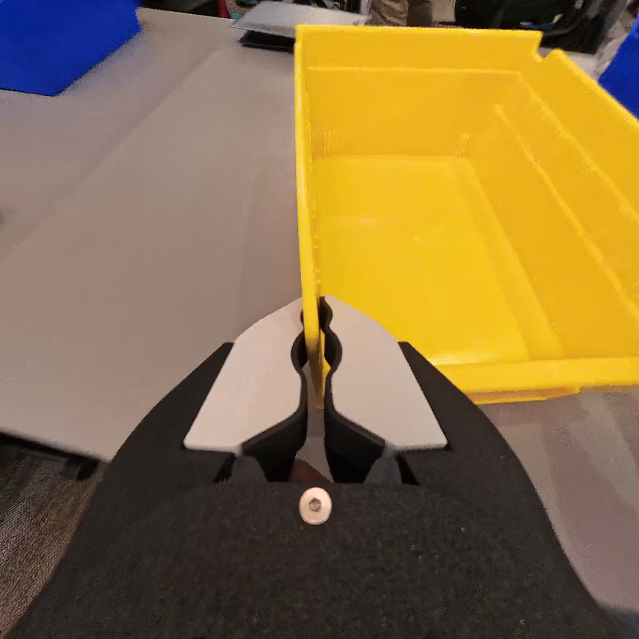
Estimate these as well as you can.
I need to know if the dark flat slab at (270, 41) is closer than 100 centimeters to the camera.
yep

Which has the larger distance to the camera, the blue bin at (59, 41) or the yellow box at (449, 249)?
the blue bin

What's the spatial distance between the yellow box at (449, 249) and the dark flat slab at (270, 41), in centimetres?
47.2 centimeters

What distance separates the table at (138, 224) from the camera, in centimetres?
25.1 centimeters

Checking: how far is pixel (514, 351) from my camera right now, in centimetres?
20.4 centimeters

